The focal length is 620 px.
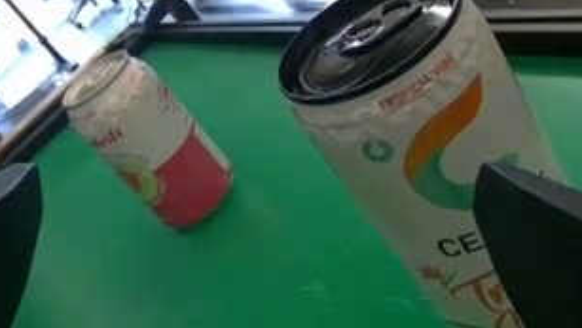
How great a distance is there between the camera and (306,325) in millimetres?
340

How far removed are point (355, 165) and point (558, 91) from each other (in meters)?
0.24

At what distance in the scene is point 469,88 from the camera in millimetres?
162

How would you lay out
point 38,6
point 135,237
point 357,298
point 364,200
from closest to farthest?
point 364,200, point 357,298, point 135,237, point 38,6

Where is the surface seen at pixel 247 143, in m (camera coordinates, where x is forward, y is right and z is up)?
(0.501, -0.037, 0.017)

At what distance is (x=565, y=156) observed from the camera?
1.085ft

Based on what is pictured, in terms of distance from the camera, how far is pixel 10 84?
319.3cm

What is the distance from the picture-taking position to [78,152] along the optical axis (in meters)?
0.67

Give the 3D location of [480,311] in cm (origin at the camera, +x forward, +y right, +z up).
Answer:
(21.3, 6.0, -4.7)

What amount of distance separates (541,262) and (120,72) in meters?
0.33

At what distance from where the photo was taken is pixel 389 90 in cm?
15.9

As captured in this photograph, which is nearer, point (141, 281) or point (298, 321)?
point (298, 321)

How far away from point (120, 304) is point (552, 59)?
0.33 meters

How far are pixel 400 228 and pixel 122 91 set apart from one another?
24.2cm

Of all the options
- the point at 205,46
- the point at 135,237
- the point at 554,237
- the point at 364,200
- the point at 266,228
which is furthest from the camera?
the point at 205,46

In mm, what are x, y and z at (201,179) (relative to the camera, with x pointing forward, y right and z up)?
(429, -63, -10)

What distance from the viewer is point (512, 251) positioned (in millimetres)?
104

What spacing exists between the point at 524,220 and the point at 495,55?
0.08 metres

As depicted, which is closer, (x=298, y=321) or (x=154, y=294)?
(x=298, y=321)

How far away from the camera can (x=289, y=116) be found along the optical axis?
497 mm

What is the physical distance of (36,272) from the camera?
526mm

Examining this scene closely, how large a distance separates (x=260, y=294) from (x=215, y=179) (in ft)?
0.33

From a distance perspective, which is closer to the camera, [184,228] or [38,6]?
[184,228]
